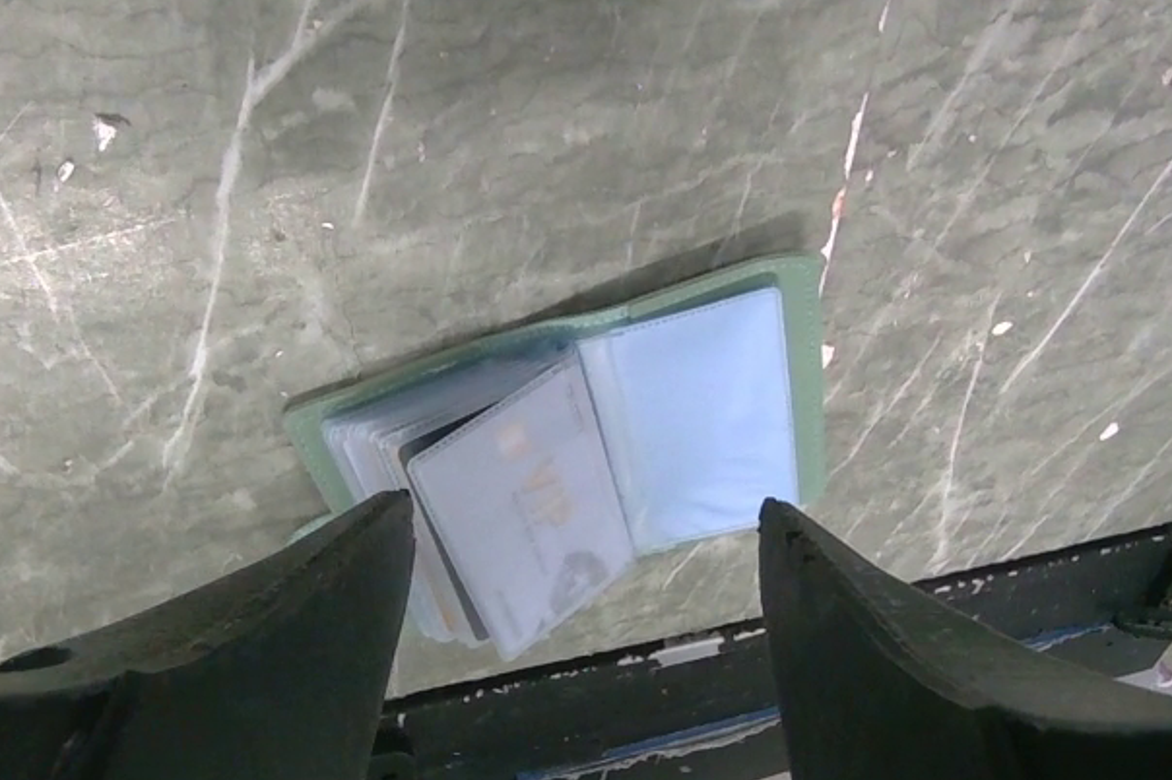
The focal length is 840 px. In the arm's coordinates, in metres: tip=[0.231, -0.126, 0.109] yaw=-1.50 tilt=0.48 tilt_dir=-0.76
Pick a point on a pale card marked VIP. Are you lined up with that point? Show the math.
Pale card marked VIP: pixel (519, 503)
Spot straight below the gripper: (464, 288)
Error right in the picture ≈ 0.006 m
Error up in the picture ≈ -0.060 m
Picture right, in the arm's axes = (cos(yaw), sin(yaw)) = (cos(-1.50), sin(-1.50)) = (0.071, -0.997)
Picture up, in the arm's axes = (-sin(yaw), cos(yaw)) = (0.997, 0.071)
Move = error right × picture right + error up × picture up = 0.006 × (0.071, -0.997) + (-0.060) × (0.997, 0.071) = (-0.059, -0.010) m
Goal = tip + move = (0.231, -0.126) + (-0.059, -0.010) = (0.172, -0.136) m
Distance to move = √((-0.059)² + (-0.010)²) = 0.060 m
Lined up (within 0.02 m)? 0.060 ≥ 0.02, so no
